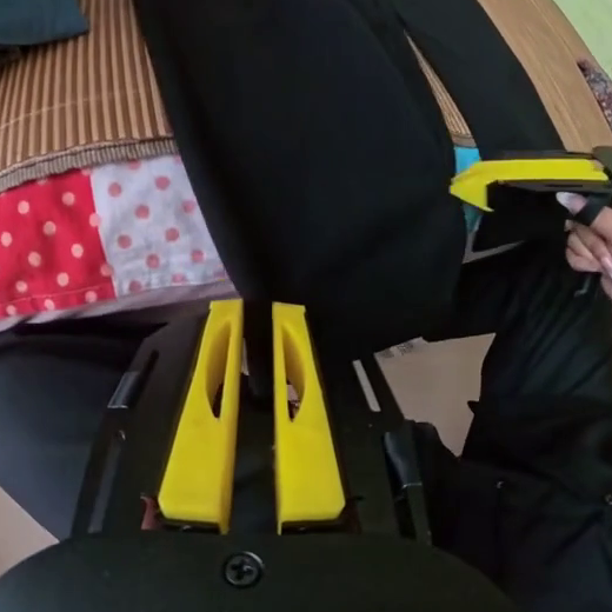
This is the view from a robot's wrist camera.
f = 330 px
> Please tell me the depth of the spot at <22, 88> as seen from the camera. Use inches.
6.6 inches.
> Taking depth into account, what's the distance between the bamboo mat at <19, 111> and the black long pants at <277, 90> (inches)?
8.1 inches.
> Measure the patchwork quilt at <42, 243> to the spot at <240, 107>, straight line. Use inches.
6.8 inches.
> Camera distance of the black long pants at <277, 90> (inches)?
8.8 inches.
> camera to the patchwork quilt at <42, 243> distance pls
Use inches.
7.1 inches.
> How far off is the bamboo mat at <19, 111> from whoever took this picture (inches)?
6.6 inches.
> How much more distant than the spot at <140, 117> is the spot at <516, 411> (inches)?
9.6 inches.
